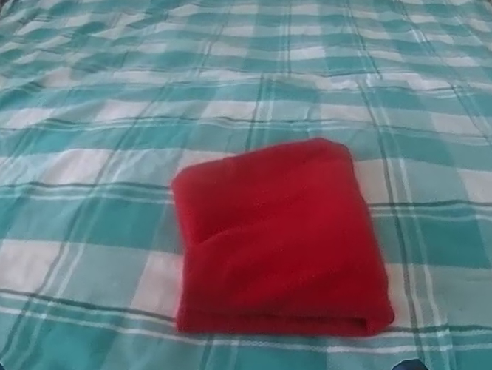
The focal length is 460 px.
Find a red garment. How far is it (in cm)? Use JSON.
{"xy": [276, 229], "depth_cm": 40.5}
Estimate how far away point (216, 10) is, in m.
1.190
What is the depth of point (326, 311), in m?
0.348
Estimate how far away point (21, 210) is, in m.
0.512
